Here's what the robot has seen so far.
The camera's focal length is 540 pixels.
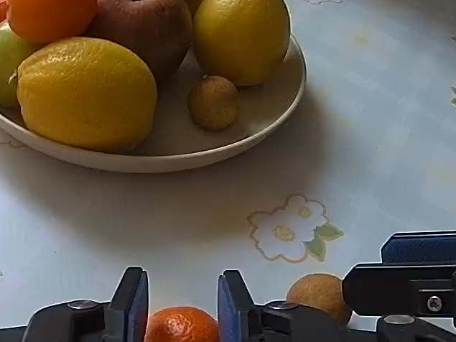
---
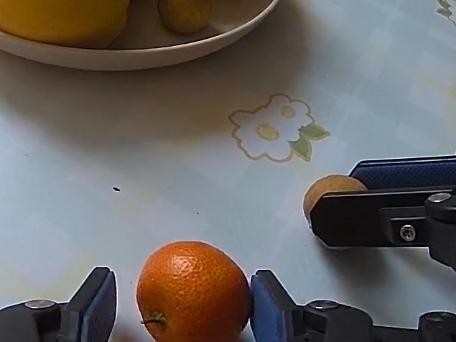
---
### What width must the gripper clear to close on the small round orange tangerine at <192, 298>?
approximately 3.4 cm

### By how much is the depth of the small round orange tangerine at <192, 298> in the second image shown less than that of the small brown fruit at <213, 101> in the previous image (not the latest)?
13.0 cm

